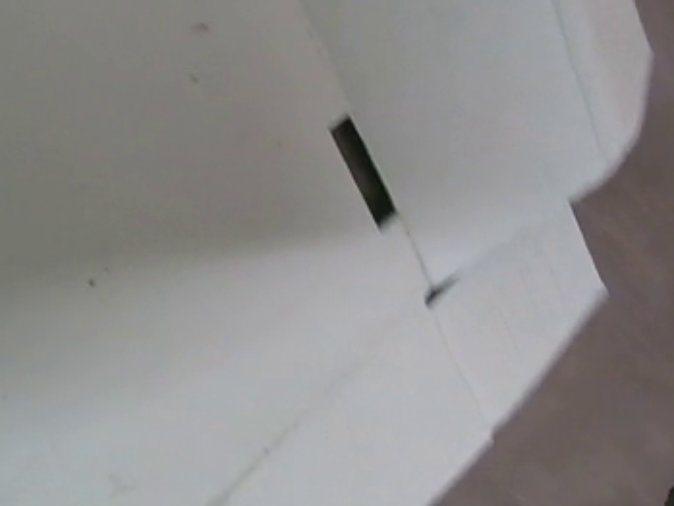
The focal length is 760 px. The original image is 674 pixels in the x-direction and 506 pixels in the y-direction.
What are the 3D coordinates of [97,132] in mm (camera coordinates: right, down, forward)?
(-33, -16, 101)

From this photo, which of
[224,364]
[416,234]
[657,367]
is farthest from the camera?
[657,367]

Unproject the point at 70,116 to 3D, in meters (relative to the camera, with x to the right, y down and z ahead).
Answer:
(-0.036, -0.018, 0.098)

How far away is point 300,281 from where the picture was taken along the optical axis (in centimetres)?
12.6

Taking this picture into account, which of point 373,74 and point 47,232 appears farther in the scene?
point 373,74

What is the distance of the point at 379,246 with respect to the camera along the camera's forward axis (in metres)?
0.14

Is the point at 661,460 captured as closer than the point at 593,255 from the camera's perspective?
No

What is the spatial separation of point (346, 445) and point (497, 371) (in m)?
0.04

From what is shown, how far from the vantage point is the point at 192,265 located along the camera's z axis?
114 mm

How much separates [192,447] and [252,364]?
16mm

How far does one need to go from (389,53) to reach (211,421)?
6.8 cm

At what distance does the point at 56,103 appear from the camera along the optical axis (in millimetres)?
97

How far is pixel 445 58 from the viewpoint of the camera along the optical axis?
0.14 metres

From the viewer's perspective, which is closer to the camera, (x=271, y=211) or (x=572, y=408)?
(x=271, y=211)

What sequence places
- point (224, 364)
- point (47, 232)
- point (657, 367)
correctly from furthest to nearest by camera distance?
point (657, 367) → point (224, 364) → point (47, 232)

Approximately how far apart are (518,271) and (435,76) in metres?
0.05

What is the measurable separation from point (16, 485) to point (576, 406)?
0.415 ft

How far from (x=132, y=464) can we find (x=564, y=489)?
4.42 inches

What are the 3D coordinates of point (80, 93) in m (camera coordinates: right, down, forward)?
(-0.034, -0.021, 0.099)

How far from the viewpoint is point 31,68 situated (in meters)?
0.09

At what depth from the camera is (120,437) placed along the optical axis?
0.364 ft

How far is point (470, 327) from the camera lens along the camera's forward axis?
15.4 cm

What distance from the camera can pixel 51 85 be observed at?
96 millimetres
